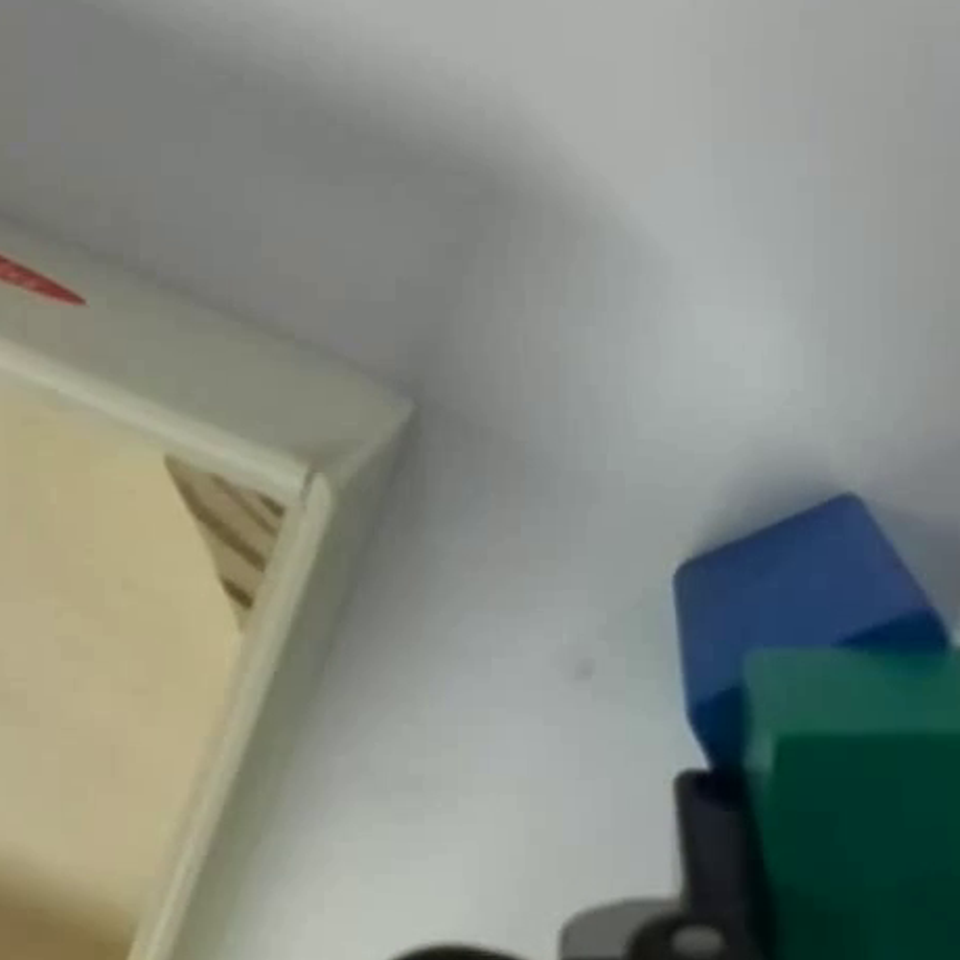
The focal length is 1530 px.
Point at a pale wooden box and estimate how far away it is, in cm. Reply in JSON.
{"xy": [222, 806], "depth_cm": 17.1}
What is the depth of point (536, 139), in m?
0.206
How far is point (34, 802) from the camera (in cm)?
24.0
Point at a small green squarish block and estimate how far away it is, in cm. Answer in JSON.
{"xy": [927, 837], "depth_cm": 14.2}
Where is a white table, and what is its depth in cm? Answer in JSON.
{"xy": [515, 806], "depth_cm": 24.0}
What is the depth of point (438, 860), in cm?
24.3
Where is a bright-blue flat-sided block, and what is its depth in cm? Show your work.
Location: (795, 586)
Edges: (681, 683), (900, 555)
Apparent size = √((900 − 681)² + (683 − 555)²) = 254 px
True size ≈ 3.1 cm
Distance = focal length × true size / apparent size = 1530 × 3.1 / 254 = 18.7 cm
